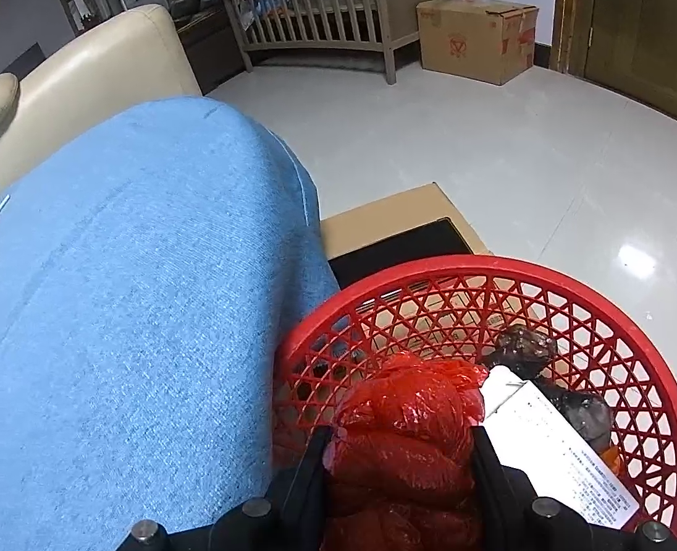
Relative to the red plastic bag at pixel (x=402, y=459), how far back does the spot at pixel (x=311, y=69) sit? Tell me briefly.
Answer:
Looks like 1.971 m.
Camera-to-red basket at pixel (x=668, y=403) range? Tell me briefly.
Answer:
I'd estimate 0.135 m.
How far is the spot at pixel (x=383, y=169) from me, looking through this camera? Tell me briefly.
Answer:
The depth is 1.233 m.
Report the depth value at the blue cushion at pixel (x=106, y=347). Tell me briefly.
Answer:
Roughly 0.179 m from the viewpoint.
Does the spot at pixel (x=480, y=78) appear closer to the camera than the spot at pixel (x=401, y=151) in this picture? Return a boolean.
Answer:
False
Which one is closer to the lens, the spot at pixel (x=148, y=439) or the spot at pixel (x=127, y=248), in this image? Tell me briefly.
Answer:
Going with the spot at pixel (x=148, y=439).
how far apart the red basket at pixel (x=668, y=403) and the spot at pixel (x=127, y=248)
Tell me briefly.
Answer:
About 0.340 m apart.
